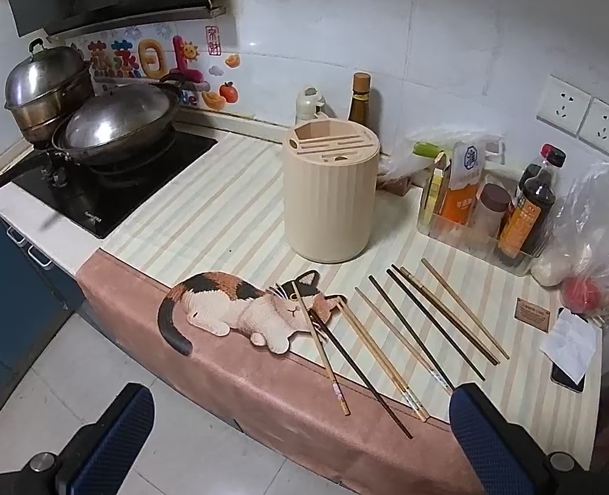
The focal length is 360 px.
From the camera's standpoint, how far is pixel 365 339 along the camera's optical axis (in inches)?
20.23

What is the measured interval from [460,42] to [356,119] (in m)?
0.26

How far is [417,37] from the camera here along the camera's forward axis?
550 mm

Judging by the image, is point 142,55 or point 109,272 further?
point 142,55

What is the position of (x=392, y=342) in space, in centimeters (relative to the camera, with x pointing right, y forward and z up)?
(13.3, 51.3, -14.1)

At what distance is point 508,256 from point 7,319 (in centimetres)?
166.5

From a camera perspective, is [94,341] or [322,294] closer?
[322,294]

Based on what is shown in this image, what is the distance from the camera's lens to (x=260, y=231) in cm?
67.0

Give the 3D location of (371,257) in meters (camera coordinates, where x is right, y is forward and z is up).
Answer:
(0.118, 0.626, -0.017)

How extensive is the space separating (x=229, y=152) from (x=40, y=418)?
4.381 feet

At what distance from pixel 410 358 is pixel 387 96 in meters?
0.50

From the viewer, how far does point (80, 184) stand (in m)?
0.80

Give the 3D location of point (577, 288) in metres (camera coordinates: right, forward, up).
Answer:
(0.487, 0.502, -0.060)

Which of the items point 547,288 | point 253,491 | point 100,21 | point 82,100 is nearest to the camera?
point 547,288

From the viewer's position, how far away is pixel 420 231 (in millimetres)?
669

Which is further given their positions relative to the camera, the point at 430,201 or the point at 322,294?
the point at 430,201

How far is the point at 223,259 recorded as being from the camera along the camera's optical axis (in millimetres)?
625

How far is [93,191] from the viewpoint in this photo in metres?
0.77

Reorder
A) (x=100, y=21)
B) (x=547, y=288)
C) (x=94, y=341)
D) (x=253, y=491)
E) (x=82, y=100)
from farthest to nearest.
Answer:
(x=94, y=341) → (x=253, y=491) → (x=82, y=100) → (x=100, y=21) → (x=547, y=288)

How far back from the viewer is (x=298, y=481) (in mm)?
990

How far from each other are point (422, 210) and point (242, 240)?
0.34 meters

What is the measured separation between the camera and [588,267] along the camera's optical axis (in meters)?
0.50

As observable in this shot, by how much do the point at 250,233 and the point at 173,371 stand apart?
0.30 meters
